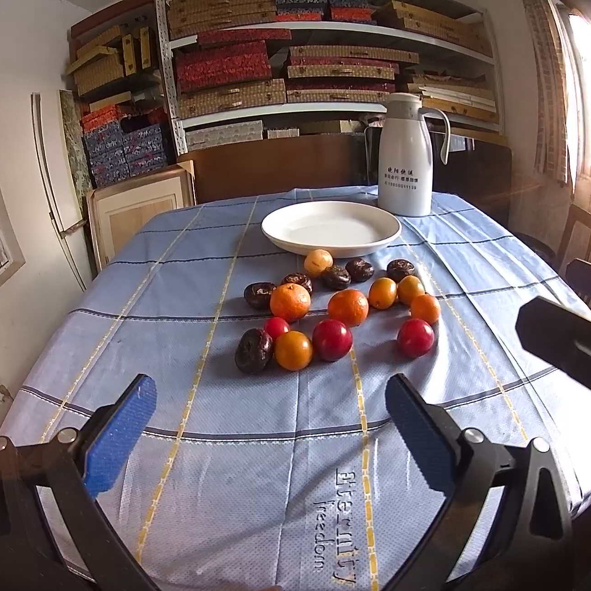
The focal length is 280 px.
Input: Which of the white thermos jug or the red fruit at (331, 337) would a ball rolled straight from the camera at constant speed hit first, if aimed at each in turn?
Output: the red fruit
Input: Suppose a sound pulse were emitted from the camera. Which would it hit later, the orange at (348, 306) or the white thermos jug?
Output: the white thermos jug
